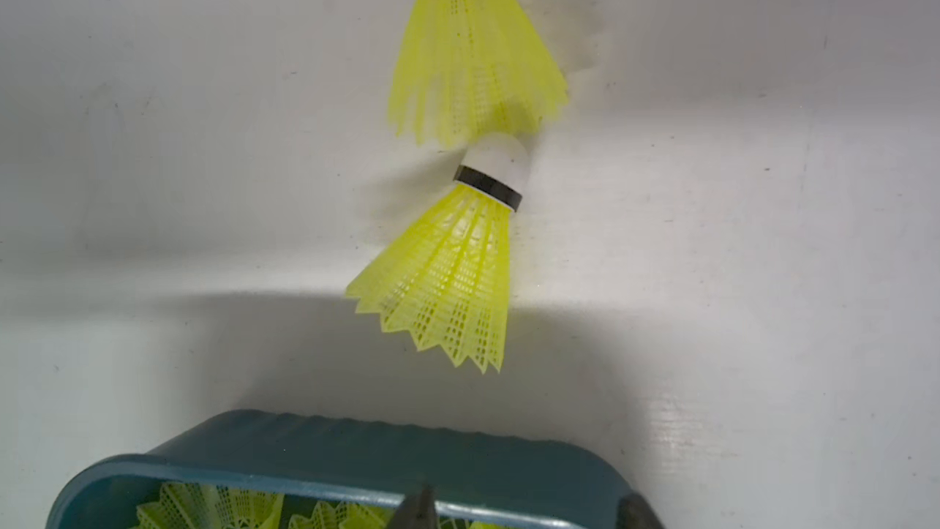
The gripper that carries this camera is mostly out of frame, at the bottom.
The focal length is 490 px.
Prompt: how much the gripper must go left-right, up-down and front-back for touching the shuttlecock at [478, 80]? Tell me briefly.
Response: Head 15 millimeters left, 54 millimeters up and 138 millimeters forward.

